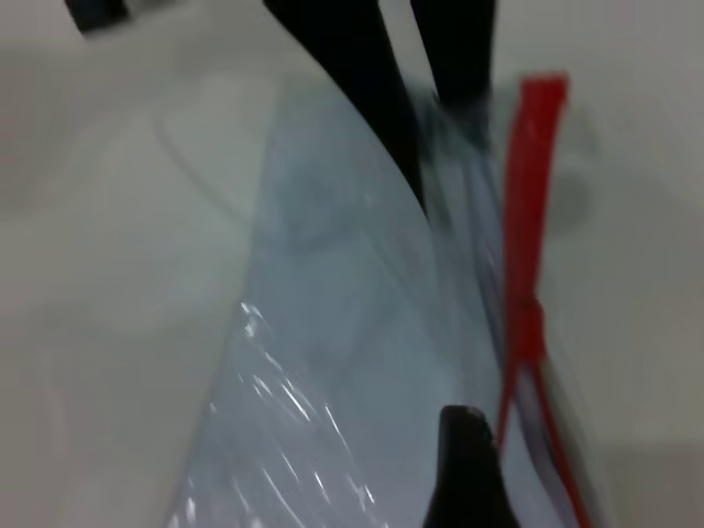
**Depth of the point at (536, 165) from the viewer? (Unit: meters)**
0.323 m

**dist the point at (536, 165) to point (105, 427)? (Unit: meters)**
0.248 m

**What's the distance to the point at (525, 330) from the camera position? (Unit: meters)**
0.301 m

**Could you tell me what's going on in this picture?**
Black gripper fingers are close to a shiny item with a red strip along one side, lying on a pale surface, and the view is rather blurry.

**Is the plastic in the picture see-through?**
Yes, the plastic looks clear and lets the pale surface show through.

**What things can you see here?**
A clear plastic bag, a red strip, black gripper parts, a pale surface

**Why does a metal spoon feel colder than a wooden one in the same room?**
Metal conducts heat away from your hand faster than wood does, so it feels colder even at the same temperature.

